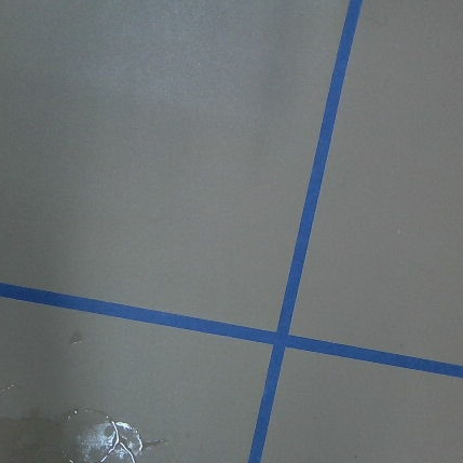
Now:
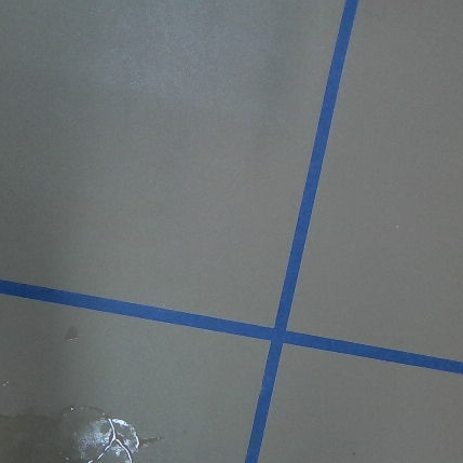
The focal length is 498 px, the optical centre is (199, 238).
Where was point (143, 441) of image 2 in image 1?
[146, 444]
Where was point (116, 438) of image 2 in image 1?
[119, 441]
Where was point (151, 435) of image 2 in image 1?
[154, 438]
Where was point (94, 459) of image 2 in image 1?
[98, 461]
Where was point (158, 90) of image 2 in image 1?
[162, 96]
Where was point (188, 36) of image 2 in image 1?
[192, 42]
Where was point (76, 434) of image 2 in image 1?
[80, 437]
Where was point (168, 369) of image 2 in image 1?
[172, 373]
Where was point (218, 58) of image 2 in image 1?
[221, 65]
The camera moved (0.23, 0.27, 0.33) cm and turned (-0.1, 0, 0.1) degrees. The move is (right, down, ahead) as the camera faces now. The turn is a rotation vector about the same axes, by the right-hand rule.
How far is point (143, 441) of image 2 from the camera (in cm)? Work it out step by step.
In image 1: (146, 444)
Lens distortion: small
With the camera's turn undone = (146, 444) rotated by (0.1, 0, -0.1) degrees = (146, 443)
Parallax in x = 146 - 143 = 3 px, too small to triangulate
Depth ≈ 37.8 cm
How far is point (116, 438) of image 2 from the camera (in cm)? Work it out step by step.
In image 1: (119, 441)
Lens distortion: small
With the camera's turn undone = (119, 441) rotated by (0.1, 0, -0.1) degrees = (119, 440)
Parallax in x = 119 - 116 = 3 px, too small to triangulate
Depth ≈ 37.5 cm
